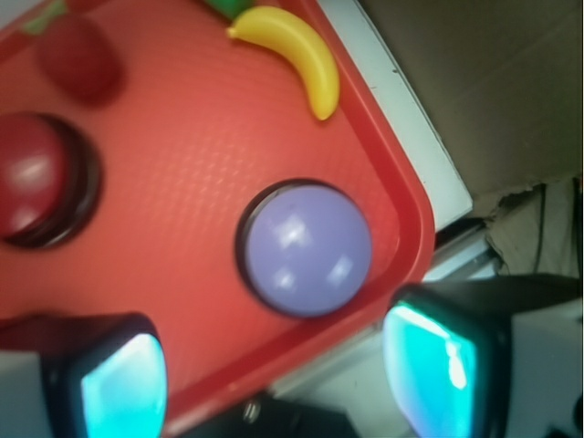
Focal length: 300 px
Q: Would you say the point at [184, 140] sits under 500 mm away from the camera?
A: Yes
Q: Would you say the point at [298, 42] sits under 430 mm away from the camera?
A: Yes
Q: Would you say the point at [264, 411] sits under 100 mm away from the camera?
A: No
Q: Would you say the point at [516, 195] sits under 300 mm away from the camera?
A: Yes
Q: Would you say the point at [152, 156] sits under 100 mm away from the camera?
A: No
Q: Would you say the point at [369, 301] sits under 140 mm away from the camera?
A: No
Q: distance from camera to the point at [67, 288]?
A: From the lens, the point at [67, 288] is about 184 mm away.
